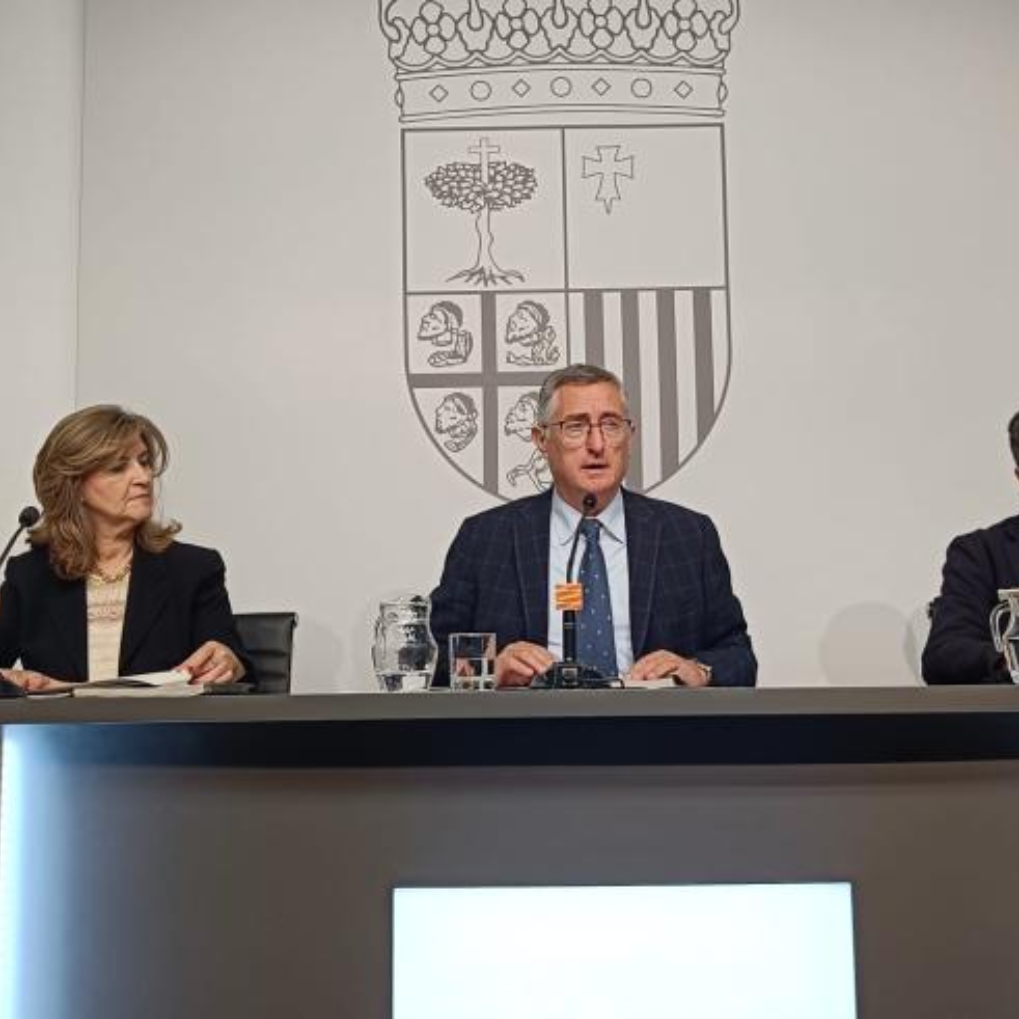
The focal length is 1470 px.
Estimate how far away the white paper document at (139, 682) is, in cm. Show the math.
Edges: (73, 688), (205, 687)
True span ≈ 18.9 cm
Apparent span = √((205 - 73)² + (688 - 687)²) = 132 px
Distance from the camera = focal length × true span / apparent span = 1470 × 18.9 / 132 = 210.5 cm
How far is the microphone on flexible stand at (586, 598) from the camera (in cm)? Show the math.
Edges: (590, 508), (569, 686)
True span ≈ 28.2 cm
Apparent span = √((590 - 569)² + (686 - 508)²) = 179 px
Distance from the camera = focal length × true span / apparent span = 1470 × 28.2 / 179 = 231.6 cm
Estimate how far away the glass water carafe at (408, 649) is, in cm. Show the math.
Edges: (404, 597), (404, 691)
True span ≈ 15.2 cm
Apparent span = 691 - 597 = 94 px
Distance from the camera = focal length × true span / apparent span = 1470 × 15.2 / 94 = 237.7 cm
